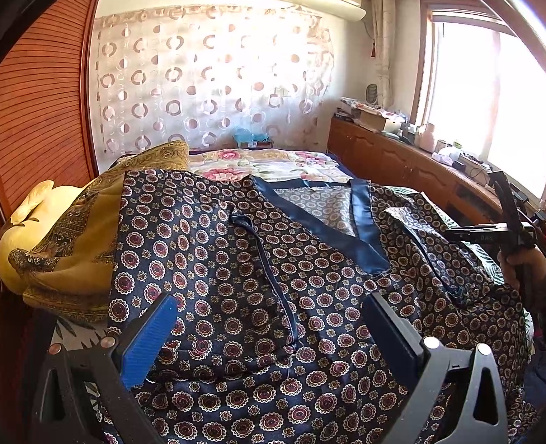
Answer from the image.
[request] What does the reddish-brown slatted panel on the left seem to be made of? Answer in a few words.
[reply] wood
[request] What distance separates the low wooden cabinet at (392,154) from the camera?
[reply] 1450 millimeters or so.
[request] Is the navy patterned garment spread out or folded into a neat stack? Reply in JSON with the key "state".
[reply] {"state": "spread out"}
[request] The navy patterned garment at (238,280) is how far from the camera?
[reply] Estimated at 212 millimeters.
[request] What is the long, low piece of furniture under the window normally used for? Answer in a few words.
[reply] storing things and holding items on top
